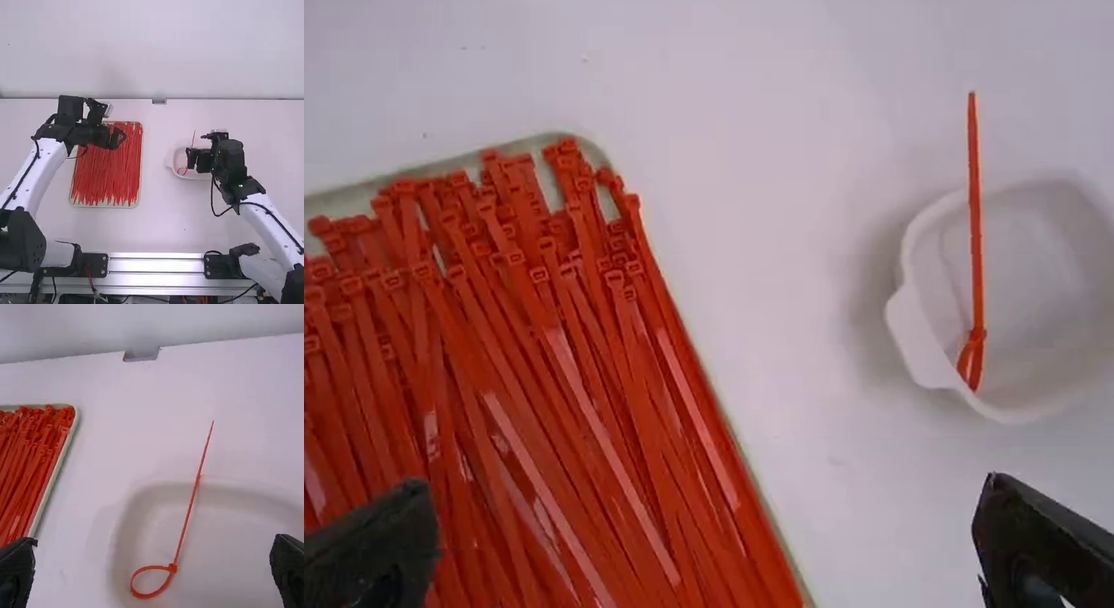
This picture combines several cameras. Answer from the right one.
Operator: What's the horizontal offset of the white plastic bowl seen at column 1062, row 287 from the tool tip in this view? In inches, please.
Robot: right: 10.4 inches
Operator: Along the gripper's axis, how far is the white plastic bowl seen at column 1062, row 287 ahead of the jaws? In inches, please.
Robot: 11.8 inches
